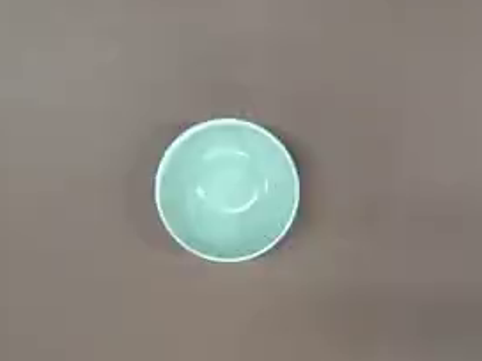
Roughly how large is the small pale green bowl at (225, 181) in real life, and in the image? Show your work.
True span ~ 12.4 cm
Edges: (155, 190), (298, 190)
Span in the image = 298 - 155 = 143 px
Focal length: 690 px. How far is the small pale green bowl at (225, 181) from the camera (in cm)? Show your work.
Depth = focal length * true span / span in the image = 690 * 12.4 / 143 = 59.8 cm
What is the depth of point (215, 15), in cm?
61.1
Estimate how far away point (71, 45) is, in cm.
61.6
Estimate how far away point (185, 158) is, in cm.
59.9
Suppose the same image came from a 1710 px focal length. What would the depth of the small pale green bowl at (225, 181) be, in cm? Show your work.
Depth = focal length * true span / span in the image = 1710 * 12.4 / 143 = 148.3 cm
